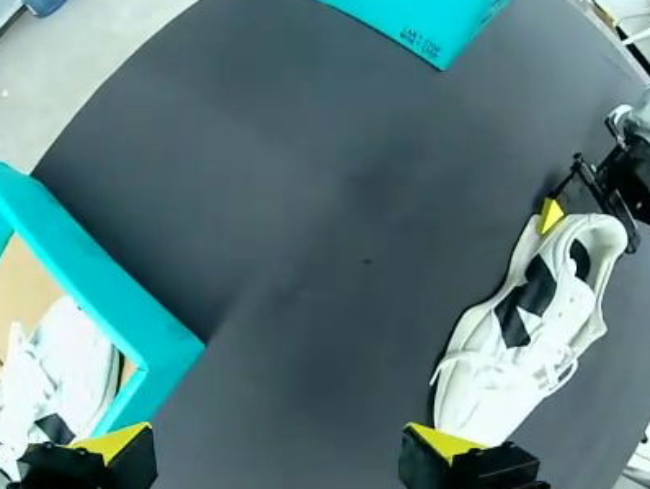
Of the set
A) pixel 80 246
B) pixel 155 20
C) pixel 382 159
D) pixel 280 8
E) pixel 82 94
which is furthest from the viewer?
pixel 155 20

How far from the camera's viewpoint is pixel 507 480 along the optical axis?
0.063m

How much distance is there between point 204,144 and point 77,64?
1538mm

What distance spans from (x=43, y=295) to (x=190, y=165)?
0.740 ft

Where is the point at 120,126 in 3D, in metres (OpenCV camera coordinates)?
(-0.232, -0.149, 0.338)

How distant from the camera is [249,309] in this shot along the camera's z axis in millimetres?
317

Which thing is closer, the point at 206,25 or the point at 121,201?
the point at 121,201

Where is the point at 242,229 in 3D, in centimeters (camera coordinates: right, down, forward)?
(-7.9, -1.5, 32.9)

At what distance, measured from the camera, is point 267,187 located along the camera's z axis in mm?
339

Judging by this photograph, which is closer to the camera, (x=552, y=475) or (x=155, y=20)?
(x=552, y=475)

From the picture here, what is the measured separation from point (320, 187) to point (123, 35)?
159.8 centimetres

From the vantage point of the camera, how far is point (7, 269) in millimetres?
289

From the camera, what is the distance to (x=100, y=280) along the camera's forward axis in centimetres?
22.7

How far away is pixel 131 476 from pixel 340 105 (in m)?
0.374

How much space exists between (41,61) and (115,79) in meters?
1.652

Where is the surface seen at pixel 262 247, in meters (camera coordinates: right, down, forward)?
(-0.060, 0.003, 0.328)

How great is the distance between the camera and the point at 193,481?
0.279 metres

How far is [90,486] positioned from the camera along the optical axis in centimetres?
4.9

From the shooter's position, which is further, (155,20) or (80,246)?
(155,20)

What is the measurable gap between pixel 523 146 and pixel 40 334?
57.1 centimetres

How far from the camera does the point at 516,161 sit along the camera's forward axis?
37.5cm

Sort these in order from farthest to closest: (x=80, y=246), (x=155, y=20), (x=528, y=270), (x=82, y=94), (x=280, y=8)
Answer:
1. (x=155, y=20)
2. (x=82, y=94)
3. (x=280, y=8)
4. (x=528, y=270)
5. (x=80, y=246)

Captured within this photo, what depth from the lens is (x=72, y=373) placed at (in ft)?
0.743
